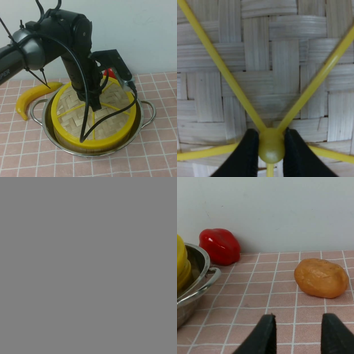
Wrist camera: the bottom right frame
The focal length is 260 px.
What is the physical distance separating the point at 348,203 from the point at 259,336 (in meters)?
0.46

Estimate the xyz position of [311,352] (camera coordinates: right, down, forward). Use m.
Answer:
(0.056, 0.106, 0.313)

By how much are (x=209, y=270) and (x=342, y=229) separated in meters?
0.29

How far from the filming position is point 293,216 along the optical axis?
530 millimetres

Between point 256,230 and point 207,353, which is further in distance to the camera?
point 256,230

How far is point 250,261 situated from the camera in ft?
1.81

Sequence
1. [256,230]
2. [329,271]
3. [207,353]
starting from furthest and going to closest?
1. [256,230]
2. [329,271]
3. [207,353]

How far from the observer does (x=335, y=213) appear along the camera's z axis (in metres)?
0.51

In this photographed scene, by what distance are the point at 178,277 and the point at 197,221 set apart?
0.24 metres

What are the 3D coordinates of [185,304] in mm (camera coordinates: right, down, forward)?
(-98, 49, 326)

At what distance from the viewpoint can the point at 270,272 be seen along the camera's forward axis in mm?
499

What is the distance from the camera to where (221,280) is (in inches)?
19.63

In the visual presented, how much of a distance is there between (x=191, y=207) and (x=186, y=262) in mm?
203

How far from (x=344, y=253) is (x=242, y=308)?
0.25 meters

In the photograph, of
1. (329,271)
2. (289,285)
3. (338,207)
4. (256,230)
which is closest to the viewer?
(329,271)

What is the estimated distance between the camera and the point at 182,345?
353mm

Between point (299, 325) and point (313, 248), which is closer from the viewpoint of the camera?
point (299, 325)

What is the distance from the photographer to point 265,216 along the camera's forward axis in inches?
21.27

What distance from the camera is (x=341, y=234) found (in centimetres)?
53.4

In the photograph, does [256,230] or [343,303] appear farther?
[256,230]

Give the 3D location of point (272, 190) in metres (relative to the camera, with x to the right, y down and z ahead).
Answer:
(0.013, -0.147, 0.505)

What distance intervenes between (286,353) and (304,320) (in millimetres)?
64

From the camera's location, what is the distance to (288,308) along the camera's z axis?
39.4cm
